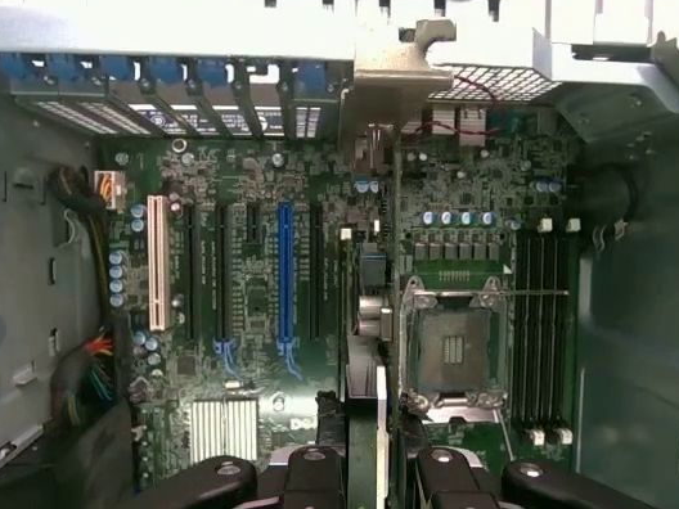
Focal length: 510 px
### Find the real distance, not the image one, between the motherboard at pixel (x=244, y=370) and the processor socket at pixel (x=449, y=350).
Around 0.141 metres.

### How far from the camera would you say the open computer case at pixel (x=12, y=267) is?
Around 0.236 metres.

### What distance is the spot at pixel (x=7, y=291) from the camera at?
Around 0.231 metres.

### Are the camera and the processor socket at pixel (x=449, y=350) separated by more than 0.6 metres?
No.

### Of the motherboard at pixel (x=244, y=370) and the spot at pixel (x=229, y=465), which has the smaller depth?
The spot at pixel (x=229, y=465).

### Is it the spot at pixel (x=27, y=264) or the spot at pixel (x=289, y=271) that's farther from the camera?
The spot at pixel (x=289, y=271).

